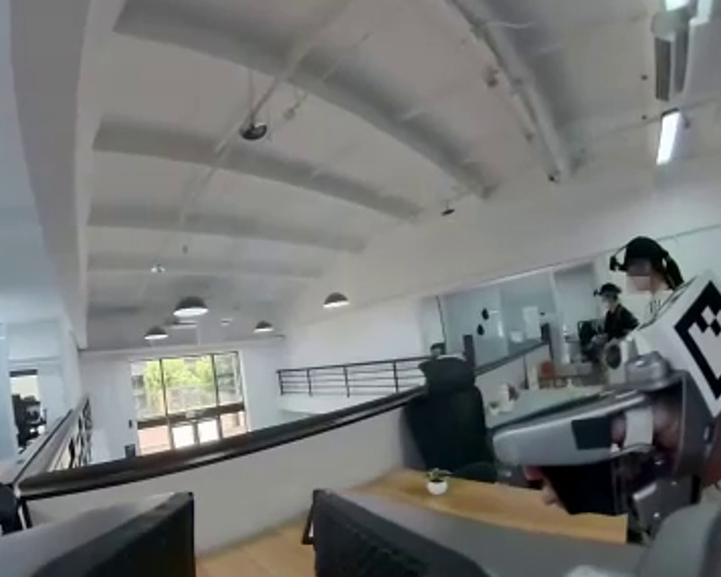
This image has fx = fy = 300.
what is the distance from camera to pixel x=372, y=233 minus the distance to pixel x=1, y=428
No need to be exact. Reply in plain English.

Around 4.9 meters, I think.

Where along the depth axis is pixel x=370, y=120, counting from the camera? No need to be exact. Reply in plain English.

3.2 meters, roughly.

depth of pixel x=241, y=287
No need to be exact. Reply in plain English.

6.3 meters, roughly.

Compute the norm of the vector from pixel x=241, y=287 to pixel x=451, y=237. No need to be exact. Reply in plain English.

Best guess: 4.4 meters.

